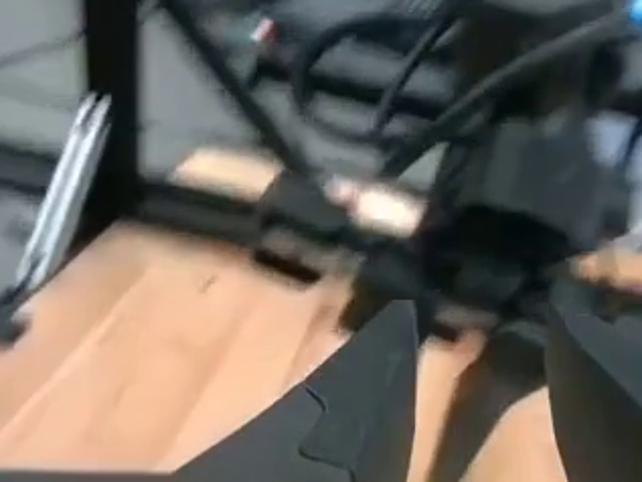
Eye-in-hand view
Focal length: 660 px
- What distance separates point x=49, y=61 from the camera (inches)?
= 134.9
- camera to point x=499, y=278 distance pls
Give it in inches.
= 9.8
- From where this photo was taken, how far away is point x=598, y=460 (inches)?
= 3.1
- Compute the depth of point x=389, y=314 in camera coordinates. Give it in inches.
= 3.9
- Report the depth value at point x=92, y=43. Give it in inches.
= 21.1
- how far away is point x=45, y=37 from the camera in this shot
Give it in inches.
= 144.4
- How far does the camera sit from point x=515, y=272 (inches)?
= 9.8
